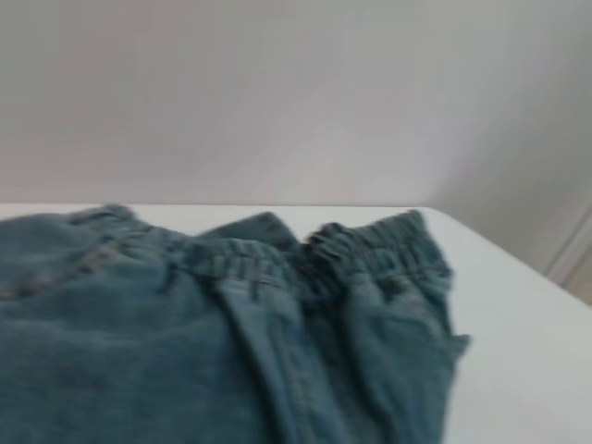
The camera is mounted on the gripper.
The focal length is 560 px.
[INFO] relative depth the spot at 238,155 wrt the spot at 243,17 (millimeters): 66
[INFO] depth at the spot at 126,92 (millimeters): 354
[INFO] nearer of the spot at 457,72 and the spot at 558,178: spot at 457,72
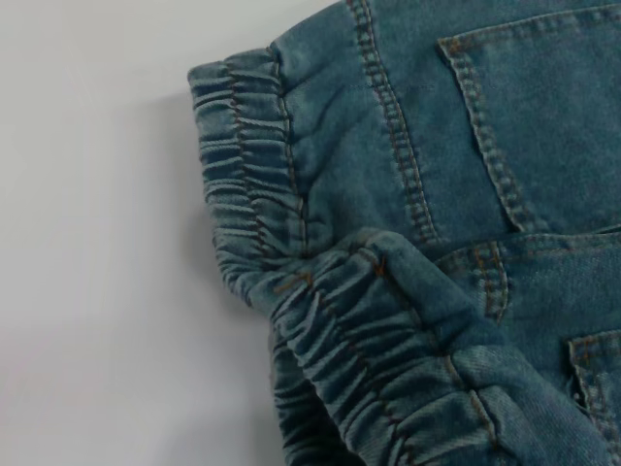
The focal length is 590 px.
[INFO] depth at the spot at 35,391 (millimeters): 242
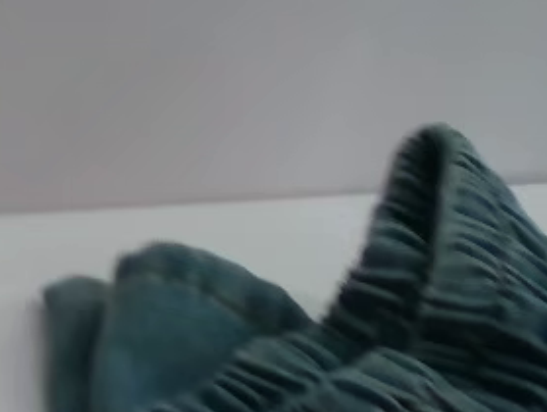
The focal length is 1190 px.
[INFO] depth at the spot at 159,44 (millimeters): 430
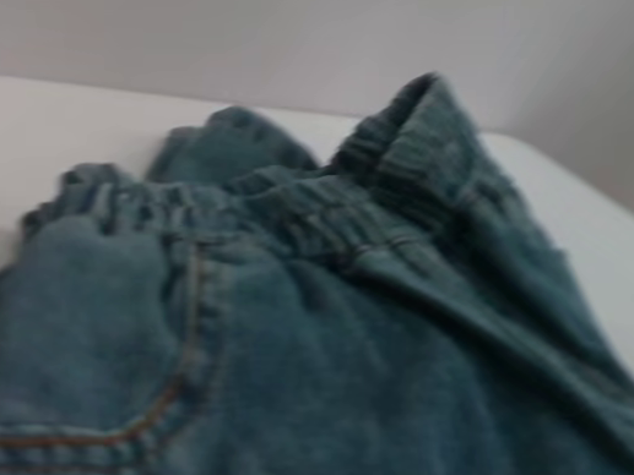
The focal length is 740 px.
[INFO] depth at the spot at 523,39 (millimeters): 617
